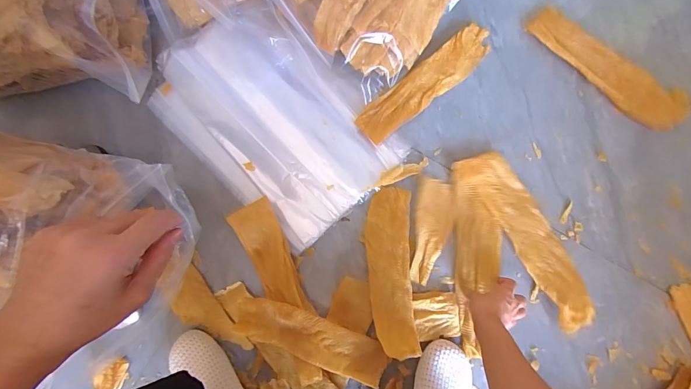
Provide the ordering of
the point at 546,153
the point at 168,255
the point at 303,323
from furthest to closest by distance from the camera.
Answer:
the point at 546,153 > the point at 303,323 > the point at 168,255

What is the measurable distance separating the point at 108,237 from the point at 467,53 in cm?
66.4

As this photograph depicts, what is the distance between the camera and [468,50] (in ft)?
2.175

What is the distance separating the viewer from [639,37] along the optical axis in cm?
67.6

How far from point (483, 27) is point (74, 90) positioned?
80.2 centimetres

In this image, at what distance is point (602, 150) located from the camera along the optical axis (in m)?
0.633

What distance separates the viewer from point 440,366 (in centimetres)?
56.7

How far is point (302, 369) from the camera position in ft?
1.876

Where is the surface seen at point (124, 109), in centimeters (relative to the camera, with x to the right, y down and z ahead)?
(-43.8, -16.9, 66.9)

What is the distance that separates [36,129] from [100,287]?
2.379 feet

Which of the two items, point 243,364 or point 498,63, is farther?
point 498,63

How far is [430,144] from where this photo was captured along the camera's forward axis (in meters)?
0.654

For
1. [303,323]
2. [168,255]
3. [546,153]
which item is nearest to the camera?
[168,255]

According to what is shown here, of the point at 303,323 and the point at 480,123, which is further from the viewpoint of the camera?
the point at 480,123

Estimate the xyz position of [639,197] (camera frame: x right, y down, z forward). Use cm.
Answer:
(54.3, 0.5, 62.5)

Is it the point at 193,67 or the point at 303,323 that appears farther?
the point at 193,67

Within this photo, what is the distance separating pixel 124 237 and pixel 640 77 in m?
0.844

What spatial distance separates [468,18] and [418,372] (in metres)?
0.680

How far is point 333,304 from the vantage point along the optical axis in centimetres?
62.1

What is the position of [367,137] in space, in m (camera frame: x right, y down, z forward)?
(0.042, -0.108, 0.648)

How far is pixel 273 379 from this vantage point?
59.4cm

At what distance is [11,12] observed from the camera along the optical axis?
0.452 metres

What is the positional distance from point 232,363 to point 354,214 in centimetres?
34.6
